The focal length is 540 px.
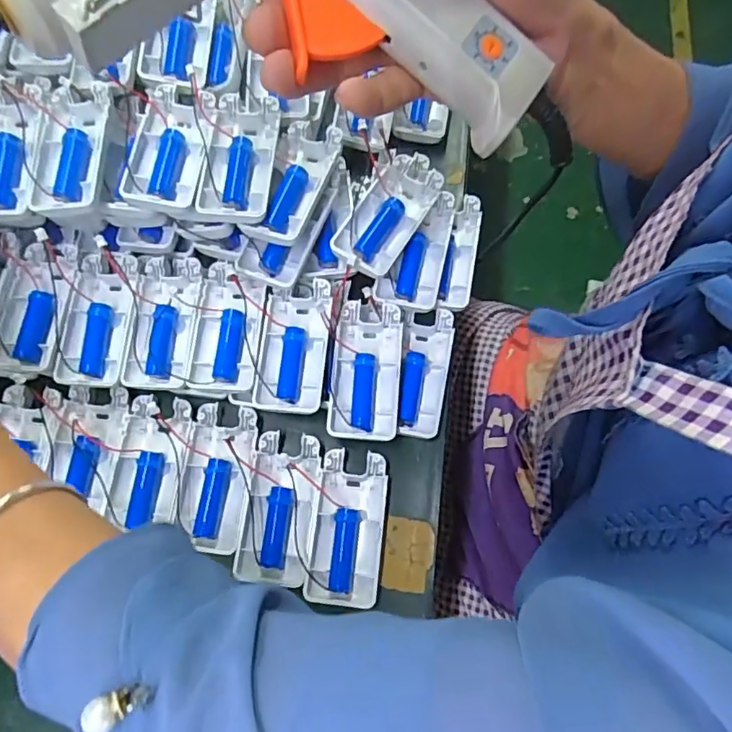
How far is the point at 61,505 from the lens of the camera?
22.5 centimetres

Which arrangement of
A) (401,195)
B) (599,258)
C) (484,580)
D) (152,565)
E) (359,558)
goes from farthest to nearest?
1. (599,258)
2. (484,580)
3. (401,195)
4. (359,558)
5. (152,565)

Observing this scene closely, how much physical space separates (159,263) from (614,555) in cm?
33.6

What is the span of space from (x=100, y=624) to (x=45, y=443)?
0.22 meters

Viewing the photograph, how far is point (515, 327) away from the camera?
1.957 ft

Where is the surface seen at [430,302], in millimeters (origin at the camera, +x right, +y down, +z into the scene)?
(45, -45, 378)

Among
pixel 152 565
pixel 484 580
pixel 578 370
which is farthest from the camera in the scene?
pixel 484 580

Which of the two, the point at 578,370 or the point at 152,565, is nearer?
the point at 152,565

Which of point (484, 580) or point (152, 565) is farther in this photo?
point (484, 580)

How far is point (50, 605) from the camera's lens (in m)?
0.18

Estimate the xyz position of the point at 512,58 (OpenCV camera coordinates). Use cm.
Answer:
(5.9, -12.4, 21.7)

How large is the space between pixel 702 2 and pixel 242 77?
1531 millimetres

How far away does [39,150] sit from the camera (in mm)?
353

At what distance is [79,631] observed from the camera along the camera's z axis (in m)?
0.18

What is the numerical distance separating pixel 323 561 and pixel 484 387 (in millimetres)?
287

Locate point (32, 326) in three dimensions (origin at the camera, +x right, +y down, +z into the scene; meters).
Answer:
(-0.229, -0.027, 0.370)

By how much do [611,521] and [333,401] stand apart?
182 mm

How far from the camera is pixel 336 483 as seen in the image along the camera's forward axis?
0.36 m

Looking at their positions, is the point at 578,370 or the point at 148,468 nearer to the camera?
the point at 578,370

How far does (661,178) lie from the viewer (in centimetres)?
32.2

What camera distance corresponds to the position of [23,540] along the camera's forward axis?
0.20 metres

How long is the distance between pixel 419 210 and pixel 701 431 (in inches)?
10.93

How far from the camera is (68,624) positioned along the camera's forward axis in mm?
179
